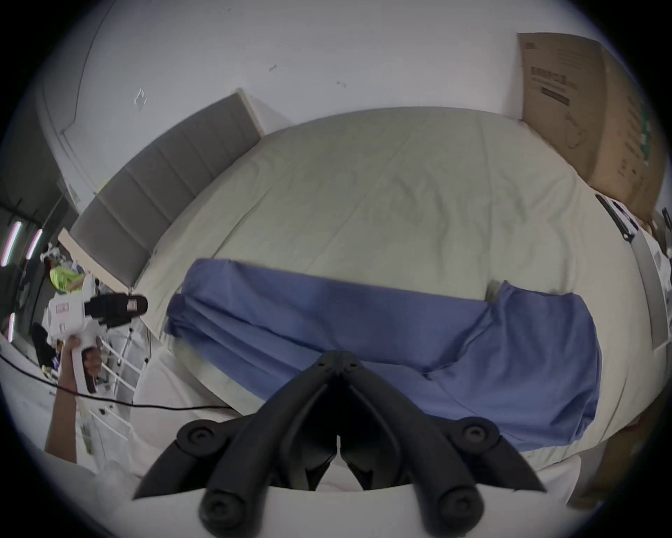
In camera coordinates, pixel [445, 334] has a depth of 17.7 cm.
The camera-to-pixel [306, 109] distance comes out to 88.1 cm.
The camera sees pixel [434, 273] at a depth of 22.5 cm.
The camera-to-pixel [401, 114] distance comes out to 63.6 cm.
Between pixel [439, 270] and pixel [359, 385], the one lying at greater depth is pixel [439, 270].
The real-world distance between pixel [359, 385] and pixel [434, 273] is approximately 19.8 cm.
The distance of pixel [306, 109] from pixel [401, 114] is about 56.5 cm.
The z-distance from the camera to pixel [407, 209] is 29.8 cm.
